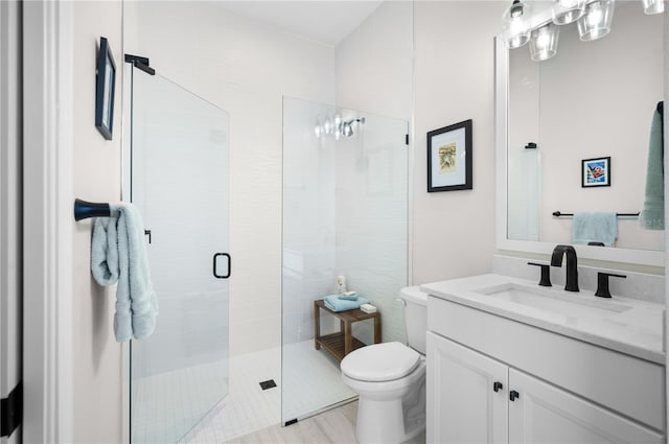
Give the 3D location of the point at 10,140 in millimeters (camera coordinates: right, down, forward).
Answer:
(-565, -142, 546)

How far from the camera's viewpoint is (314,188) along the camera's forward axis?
2.07 metres

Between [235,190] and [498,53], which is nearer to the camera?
[498,53]

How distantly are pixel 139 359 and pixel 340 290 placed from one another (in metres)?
1.26

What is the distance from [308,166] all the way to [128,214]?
130 centimetres

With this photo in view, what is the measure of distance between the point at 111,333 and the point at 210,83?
202 centimetres

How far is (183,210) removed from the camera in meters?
1.82

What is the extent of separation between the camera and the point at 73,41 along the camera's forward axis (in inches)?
27.3

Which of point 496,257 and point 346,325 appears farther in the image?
point 346,325

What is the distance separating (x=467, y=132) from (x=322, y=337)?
163 centimetres

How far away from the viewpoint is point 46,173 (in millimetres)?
583

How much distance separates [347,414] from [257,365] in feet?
2.83

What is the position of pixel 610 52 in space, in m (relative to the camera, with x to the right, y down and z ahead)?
(1.12, -0.69, 1.27)

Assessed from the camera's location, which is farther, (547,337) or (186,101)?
(186,101)

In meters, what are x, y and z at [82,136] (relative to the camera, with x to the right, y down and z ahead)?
(-0.65, -0.22, 0.81)

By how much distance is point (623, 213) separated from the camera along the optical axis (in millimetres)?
1240

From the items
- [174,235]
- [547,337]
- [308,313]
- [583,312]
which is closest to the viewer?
[547,337]

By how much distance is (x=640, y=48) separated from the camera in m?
1.19

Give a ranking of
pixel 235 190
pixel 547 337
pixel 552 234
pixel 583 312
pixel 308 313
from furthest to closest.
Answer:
pixel 235 190 > pixel 308 313 > pixel 552 234 > pixel 583 312 > pixel 547 337

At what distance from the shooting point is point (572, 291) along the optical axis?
131cm

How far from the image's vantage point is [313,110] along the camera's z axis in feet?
6.66

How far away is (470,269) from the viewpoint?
1821mm

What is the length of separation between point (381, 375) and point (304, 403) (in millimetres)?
699
